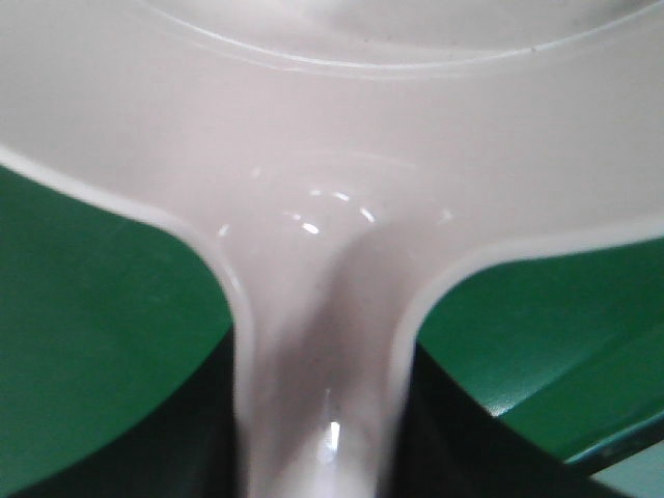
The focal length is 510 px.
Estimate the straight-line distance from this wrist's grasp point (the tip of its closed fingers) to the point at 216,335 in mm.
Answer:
124

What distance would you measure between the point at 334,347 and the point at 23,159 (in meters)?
0.12

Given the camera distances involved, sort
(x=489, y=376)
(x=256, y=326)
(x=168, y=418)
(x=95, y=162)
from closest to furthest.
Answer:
(x=168, y=418)
(x=256, y=326)
(x=95, y=162)
(x=489, y=376)

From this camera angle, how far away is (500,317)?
0.671 feet

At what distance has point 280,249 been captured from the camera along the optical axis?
0.388 feet

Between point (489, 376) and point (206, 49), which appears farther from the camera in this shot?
point (489, 376)

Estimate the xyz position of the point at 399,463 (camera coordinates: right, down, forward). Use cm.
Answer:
(1.1, 3.1, 6.8)

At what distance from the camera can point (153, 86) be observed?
12.4 centimetres

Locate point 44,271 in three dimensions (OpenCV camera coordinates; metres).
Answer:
(-0.123, 0.020, 0.232)

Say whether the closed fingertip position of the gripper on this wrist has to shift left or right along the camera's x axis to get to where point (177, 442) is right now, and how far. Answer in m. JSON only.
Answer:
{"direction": "left", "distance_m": 0.019}

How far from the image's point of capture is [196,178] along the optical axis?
0.398ft

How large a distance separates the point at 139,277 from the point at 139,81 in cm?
12.1

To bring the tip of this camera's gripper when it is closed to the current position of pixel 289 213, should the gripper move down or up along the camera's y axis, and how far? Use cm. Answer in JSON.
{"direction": "up", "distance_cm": 3.3}

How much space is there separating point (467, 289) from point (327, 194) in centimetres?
9.6

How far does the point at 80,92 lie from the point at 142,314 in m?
0.14

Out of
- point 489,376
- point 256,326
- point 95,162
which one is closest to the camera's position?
point 256,326

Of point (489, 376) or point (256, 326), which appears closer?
point (256, 326)

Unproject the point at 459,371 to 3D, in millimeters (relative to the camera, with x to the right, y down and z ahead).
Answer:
(61, 63, 222)

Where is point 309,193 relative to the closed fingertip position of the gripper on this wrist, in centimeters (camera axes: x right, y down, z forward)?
(-0.3, -3.8, 0.9)

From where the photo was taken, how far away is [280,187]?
0.413 ft

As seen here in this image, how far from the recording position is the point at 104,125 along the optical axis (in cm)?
11.9

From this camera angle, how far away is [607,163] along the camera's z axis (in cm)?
11.3

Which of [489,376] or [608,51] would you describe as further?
[489,376]

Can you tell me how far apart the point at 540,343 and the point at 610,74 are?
4.98 inches

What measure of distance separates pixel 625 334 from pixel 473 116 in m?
0.13

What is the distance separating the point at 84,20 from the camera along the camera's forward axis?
12.1cm

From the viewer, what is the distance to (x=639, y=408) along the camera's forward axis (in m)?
0.21
